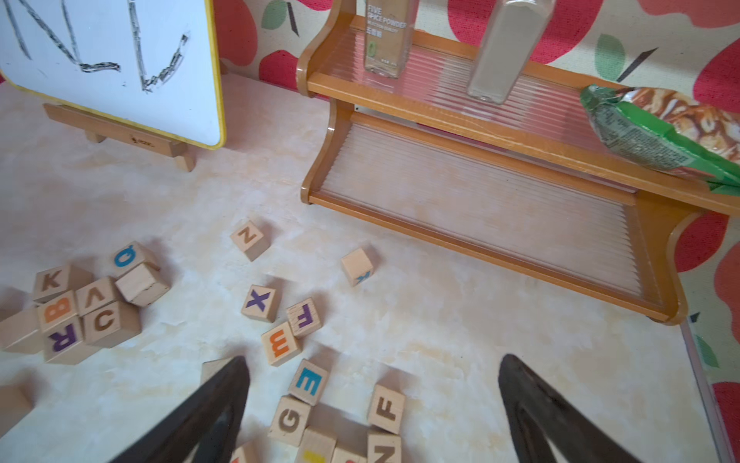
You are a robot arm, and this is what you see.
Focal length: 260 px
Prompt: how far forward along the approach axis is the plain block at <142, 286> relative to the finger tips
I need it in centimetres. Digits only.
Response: 15.7

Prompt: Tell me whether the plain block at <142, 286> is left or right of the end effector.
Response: left

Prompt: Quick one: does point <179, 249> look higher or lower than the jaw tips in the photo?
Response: higher

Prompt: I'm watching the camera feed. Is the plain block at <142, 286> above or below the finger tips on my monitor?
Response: above

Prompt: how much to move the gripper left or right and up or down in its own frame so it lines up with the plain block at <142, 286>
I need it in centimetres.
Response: 24.9 left, 9.3 down

